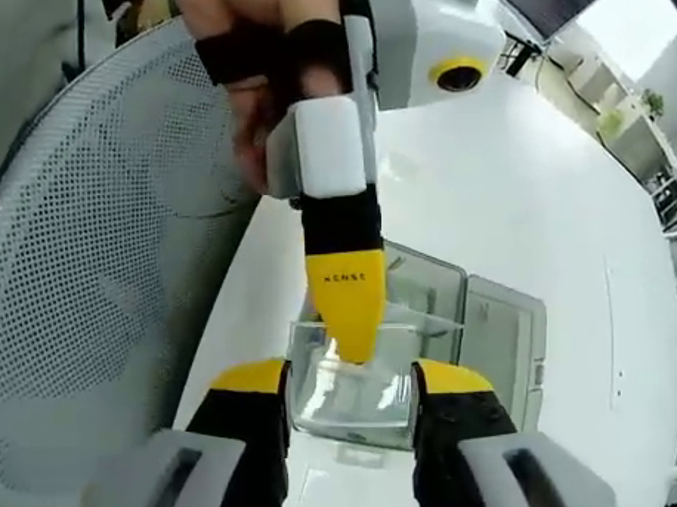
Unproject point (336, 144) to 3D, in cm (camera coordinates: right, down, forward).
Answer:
(-0.1, -3.2, 8.8)

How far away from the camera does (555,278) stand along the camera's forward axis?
36.4cm

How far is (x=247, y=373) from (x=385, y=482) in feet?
0.698

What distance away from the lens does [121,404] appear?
0.178m

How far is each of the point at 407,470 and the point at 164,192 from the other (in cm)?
31.8

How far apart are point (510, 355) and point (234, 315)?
0.265 meters

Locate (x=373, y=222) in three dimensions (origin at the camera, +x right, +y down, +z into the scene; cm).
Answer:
(1.1, -1.0, 9.8)

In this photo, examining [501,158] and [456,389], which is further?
[501,158]

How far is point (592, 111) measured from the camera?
2940 millimetres

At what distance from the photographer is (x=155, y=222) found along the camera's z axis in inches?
8.83

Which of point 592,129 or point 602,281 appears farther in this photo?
point 592,129

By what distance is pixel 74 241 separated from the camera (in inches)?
6.02

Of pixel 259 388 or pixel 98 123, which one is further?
pixel 98 123

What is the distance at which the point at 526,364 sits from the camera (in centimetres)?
26.8

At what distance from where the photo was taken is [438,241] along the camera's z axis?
0.329 m

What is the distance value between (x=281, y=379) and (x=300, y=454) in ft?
0.556

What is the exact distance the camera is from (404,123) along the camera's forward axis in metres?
0.394

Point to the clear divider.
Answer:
[354,399]
